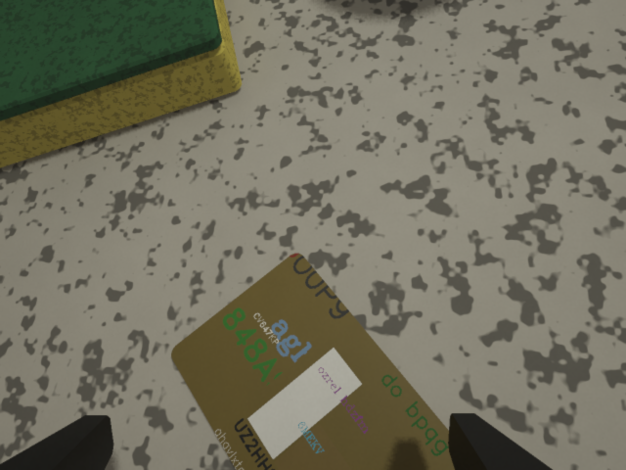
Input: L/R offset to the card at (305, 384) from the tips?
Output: Probably 5mm right.
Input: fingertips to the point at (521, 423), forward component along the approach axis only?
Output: 16mm or so.
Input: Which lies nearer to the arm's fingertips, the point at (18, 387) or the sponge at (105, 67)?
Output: The point at (18, 387) is nearer.
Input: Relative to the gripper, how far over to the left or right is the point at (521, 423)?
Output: 64mm right, roughly.
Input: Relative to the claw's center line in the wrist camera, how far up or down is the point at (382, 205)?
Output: Nudge it 42mm up.
